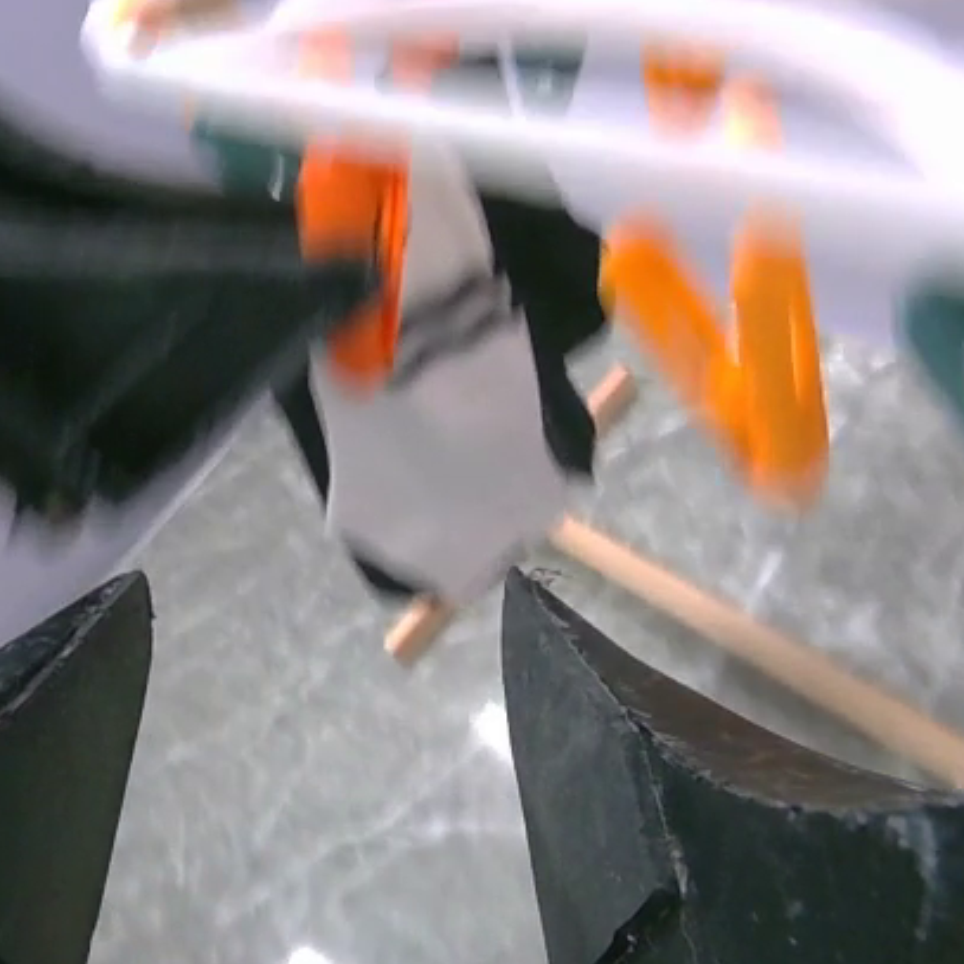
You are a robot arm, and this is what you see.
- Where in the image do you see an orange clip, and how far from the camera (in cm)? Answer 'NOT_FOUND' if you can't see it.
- <349, 238>, 19.5 centimeters
